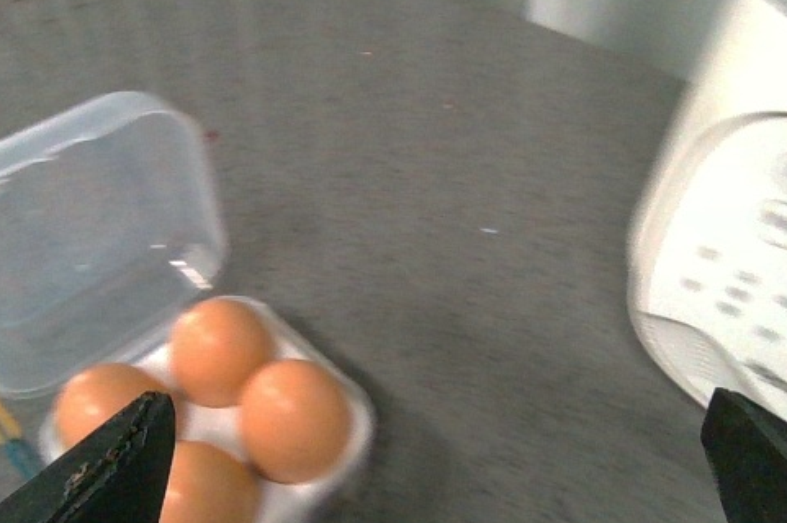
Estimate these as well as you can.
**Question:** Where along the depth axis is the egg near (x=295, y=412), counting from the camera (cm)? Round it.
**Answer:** Close to 23 cm.

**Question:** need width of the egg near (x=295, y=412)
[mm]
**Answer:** Roughly 41 mm.

